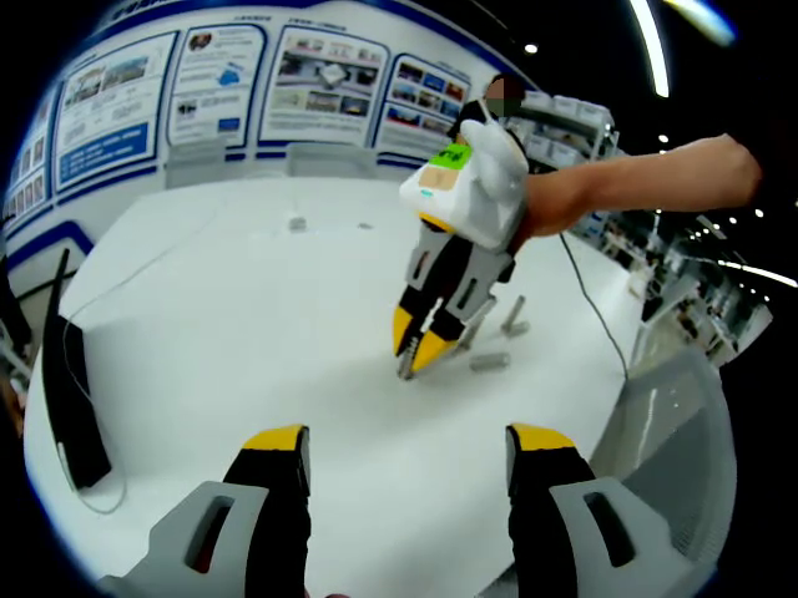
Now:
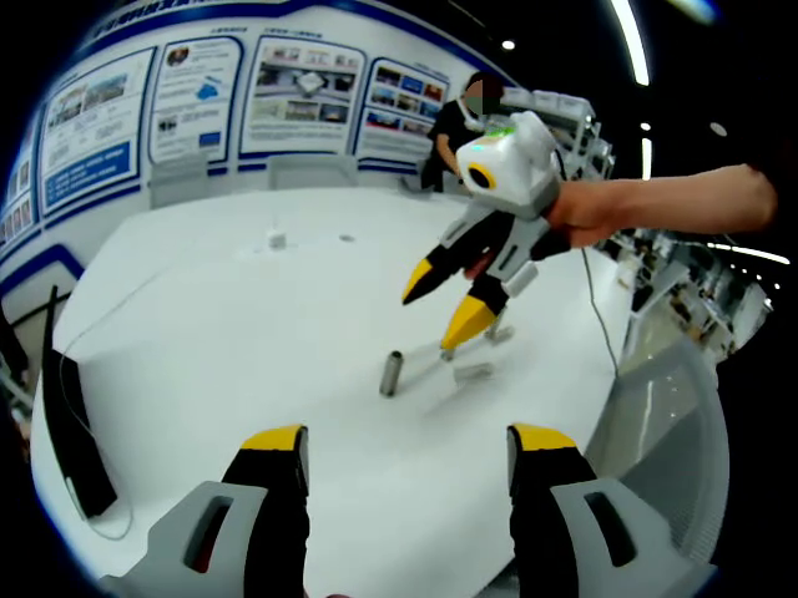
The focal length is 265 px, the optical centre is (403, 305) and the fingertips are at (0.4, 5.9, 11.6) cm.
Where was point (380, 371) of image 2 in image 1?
[387, 359]
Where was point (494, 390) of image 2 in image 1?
[506, 383]
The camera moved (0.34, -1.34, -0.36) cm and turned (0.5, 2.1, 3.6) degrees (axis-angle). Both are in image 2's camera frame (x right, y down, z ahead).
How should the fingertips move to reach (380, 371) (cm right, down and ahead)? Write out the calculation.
In image 1: (387, 359)
Lens distortion: too large to triangulate
Depth by eye ≈ 29.1 cm
Right of the camera ≈ -2.5 cm
Down from the camera ≈ 7.5 cm
Offset = (right, down, depth) - fingertips = (-2.5, 7.5, 29.1) - (0.4, 5.9, 11.6) = (-2.9, 1.6, 17.5) cm
Between the fingers? no
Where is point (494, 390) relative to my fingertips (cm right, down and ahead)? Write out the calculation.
In image 1: (506, 383)
Lens distortion: too large to triangulate
Depth by eye ≈ 29.6 cm
Right of the camera ≈ 11.1 cm
Down from the camera ≈ 10.4 cm
Offset = (right, down, depth) - fingertips = (11.1, 10.4, 29.6) - (0.4, 5.9, 11.6) = (10.7, 4.5, 18.0) cm
Between the fingers? no
